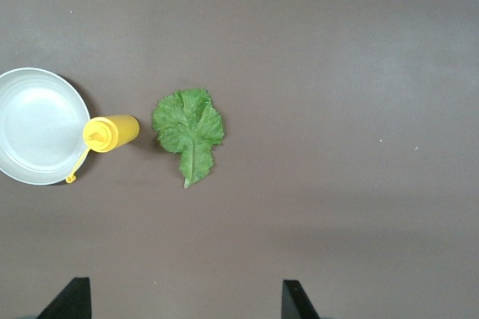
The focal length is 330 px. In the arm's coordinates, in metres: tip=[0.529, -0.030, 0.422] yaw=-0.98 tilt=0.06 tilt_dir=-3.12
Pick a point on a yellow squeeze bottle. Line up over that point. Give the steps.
Yellow squeeze bottle: at (111, 132)
Where the gripper would land: (209, 164)
Offset right in the picture ≈ -0.124 m
Offset up in the picture ≈ 0.065 m
Picture right, in the arm's axes = (cos(yaw), sin(yaw)) = (cos(-0.98), sin(-0.98)) = (0.557, -0.830)
Picture up, in the arm's axes = (-sin(yaw), cos(yaw)) = (0.830, 0.557)
Move = offset right × picture right + offset up × picture up = -0.124 × (0.557, -0.830) + 0.065 × (0.830, 0.557) = (-0.015, 0.139) m
Goal = tip + move = (0.529, -0.030) + (-0.015, 0.139) = (0.514, 0.109) m
Length of the move = √((-0.015)² + 0.139²) = 0.140 m
Lined up already (within 0.02 m)? 0.140 ≥ 0.02, so no
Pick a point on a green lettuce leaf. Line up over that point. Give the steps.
Green lettuce leaf: at (189, 129)
Where the gripper would land: (209, 164)
Offset right in the picture ≈ -0.032 m
Offset up in the picture ≈ 0.061 m
Picture right, in the arm's axes = (cos(yaw), sin(yaw)) = (cos(-0.98), sin(-0.98)) = (0.557, -0.830)
Picture up, in the arm's axes = (-sin(yaw), cos(yaw)) = (0.830, 0.557)
Move = offset right × picture right + offset up × picture up = -0.032 × (0.557, -0.830) + 0.061 × (0.830, 0.557) = (0.033, 0.061) m
Goal = tip + move = (0.529, -0.030) + (0.033, 0.061) = (0.562, 0.031) m
Length of the move = √(0.033² + 0.061²) = 0.069 m
Lined up already (within 0.02 m)? 0.069 ≥ 0.02, so no
